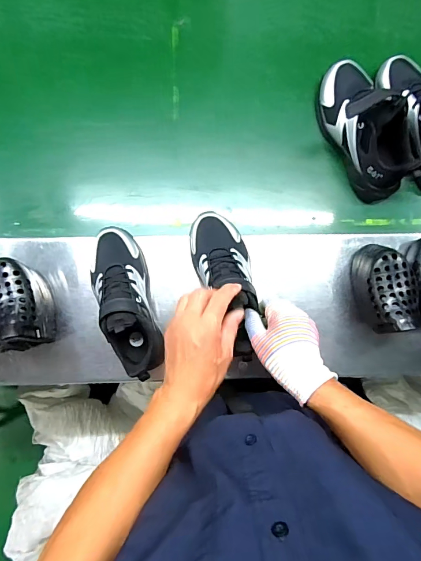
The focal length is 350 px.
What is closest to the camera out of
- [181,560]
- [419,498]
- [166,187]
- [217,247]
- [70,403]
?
[181,560]

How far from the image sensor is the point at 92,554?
289mm

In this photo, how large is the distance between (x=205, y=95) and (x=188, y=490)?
59.3cm

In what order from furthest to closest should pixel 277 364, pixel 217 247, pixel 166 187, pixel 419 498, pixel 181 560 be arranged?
1. pixel 166 187
2. pixel 217 247
3. pixel 277 364
4. pixel 419 498
5. pixel 181 560

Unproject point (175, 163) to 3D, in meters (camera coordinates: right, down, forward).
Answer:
(-0.059, -0.194, 0.618)

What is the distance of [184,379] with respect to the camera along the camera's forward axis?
1.252 ft

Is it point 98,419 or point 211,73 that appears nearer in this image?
point 211,73

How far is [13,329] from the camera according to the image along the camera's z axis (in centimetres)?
46.4

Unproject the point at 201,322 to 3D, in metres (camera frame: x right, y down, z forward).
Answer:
(-0.009, 0.047, 0.389)

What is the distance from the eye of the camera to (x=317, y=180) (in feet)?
2.03

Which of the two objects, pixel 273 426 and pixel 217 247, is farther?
pixel 217 247

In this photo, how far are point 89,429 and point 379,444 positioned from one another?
0.97 meters

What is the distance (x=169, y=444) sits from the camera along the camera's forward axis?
359mm

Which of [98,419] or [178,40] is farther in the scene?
[98,419]

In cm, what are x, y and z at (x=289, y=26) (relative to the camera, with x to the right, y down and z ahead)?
(13.1, -42.0, 63.2)

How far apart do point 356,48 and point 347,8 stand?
64mm

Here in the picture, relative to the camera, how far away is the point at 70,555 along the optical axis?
28.4 centimetres

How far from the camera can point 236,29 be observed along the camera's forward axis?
24.84 inches

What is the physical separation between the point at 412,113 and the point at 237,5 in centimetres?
33.6

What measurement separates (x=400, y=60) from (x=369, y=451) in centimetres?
58.4

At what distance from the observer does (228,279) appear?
1.653 feet

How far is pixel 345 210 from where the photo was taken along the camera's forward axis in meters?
0.62

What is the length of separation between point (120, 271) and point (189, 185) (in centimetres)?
20.3
